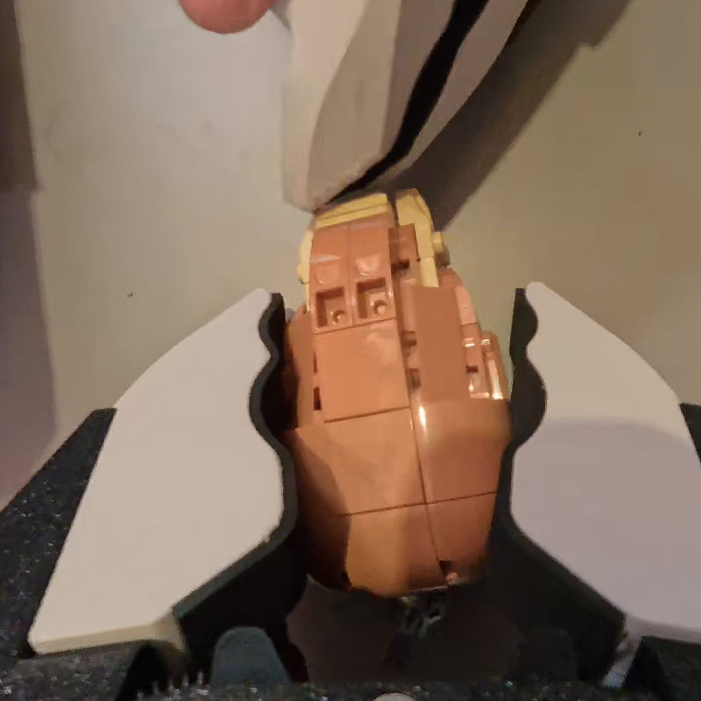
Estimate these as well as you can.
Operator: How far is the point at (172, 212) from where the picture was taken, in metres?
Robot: Somewhere near 0.165 m.
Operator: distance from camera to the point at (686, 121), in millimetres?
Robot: I'd say 144 mm.
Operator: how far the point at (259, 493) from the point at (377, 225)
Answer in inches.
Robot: Estimated: 2.3 in.
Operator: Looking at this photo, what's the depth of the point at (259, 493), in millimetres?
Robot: I'd say 78 mm.
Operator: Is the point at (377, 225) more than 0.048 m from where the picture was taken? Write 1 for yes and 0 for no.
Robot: 1
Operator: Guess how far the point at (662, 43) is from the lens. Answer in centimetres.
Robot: Its depth is about 14.7 cm.
